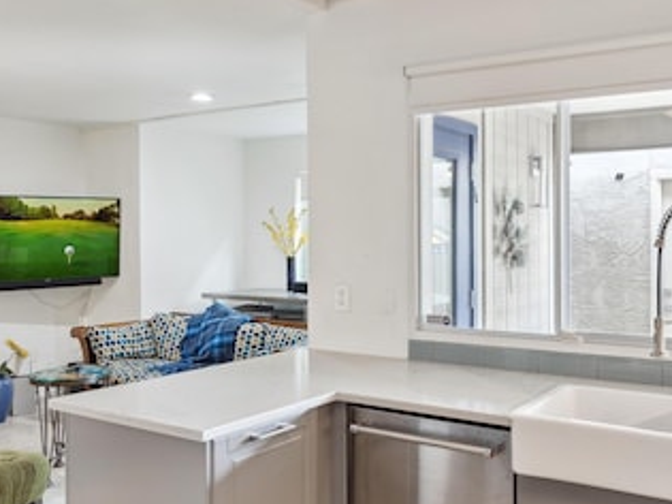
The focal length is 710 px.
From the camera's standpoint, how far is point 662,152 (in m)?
2.35

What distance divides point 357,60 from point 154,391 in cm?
153

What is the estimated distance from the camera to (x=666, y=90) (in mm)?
2194

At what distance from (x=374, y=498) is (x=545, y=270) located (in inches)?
42.6

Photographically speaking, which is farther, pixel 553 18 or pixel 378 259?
pixel 378 259

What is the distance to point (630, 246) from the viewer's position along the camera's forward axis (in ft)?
8.06

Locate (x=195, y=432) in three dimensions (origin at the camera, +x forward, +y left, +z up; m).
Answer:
(1.78, 0.34, -0.44)

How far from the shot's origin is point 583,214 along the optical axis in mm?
2539

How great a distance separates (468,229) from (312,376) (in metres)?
1.01

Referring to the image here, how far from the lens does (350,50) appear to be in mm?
2935

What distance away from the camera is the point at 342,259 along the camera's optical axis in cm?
298

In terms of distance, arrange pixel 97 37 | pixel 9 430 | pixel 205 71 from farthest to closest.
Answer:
pixel 9 430 → pixel 205 71 → pixel 97 37

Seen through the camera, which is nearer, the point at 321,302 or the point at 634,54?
the point at 634,54

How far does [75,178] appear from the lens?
6578mm

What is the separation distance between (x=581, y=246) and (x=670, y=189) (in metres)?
0.38

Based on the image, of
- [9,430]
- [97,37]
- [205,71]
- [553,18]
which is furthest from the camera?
[9,430]

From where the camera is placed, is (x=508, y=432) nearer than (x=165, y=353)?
Yes

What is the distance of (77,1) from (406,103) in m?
1.40

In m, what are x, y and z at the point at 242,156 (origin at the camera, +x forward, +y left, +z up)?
(7.21, 0.92, 0.96)

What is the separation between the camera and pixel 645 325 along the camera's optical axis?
2386 mm

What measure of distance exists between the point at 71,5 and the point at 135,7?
0.83 feet

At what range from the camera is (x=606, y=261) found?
8.16 feet

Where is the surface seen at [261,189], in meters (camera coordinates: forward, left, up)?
(7.12, 0.72, 0.63)
